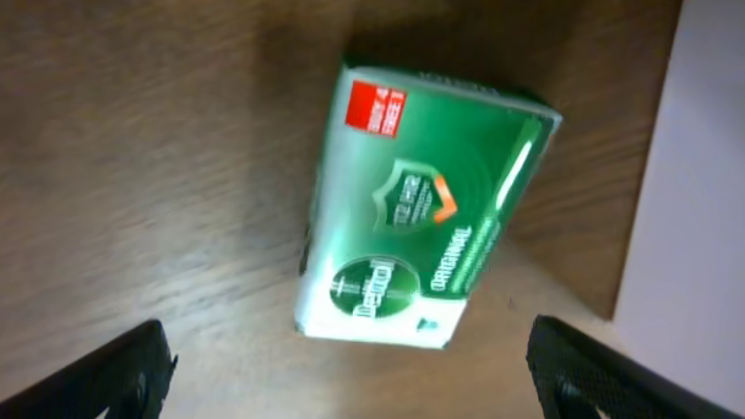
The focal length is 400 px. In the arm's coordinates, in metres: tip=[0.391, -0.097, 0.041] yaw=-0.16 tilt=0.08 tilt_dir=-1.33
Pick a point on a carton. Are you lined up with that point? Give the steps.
Carton: at (420, 211)
Where the gripper would land: (350, 275)
Offset right in the image: about 0.019 m
Offset up in the image: about 0.021 m
Image right, in the arm's axes = (cos(yaw), sin(yaw)) = (cos(-0.16), sin(-0.16)) = (0.987, -0.159)
Image up, in the arm's axes = (-sin(yaw), cos(yaw)) = (0.159, 0.987)
Move = offset right * image right + offset up * image up = 0.019 * (0.987, -0.159) + 0.021 * (0.159, 0.987) = (0.022, 0.018) m
Target = tip + move = (0.391, -0.097) + (0.022, 0.018) = (0.413, -0.079) m
Length of the move = sqrt(0.022^2 + 0.018^2) = 0.028 m
Lined up (within 0.02 m)? 0.028 >= 0.02, so no
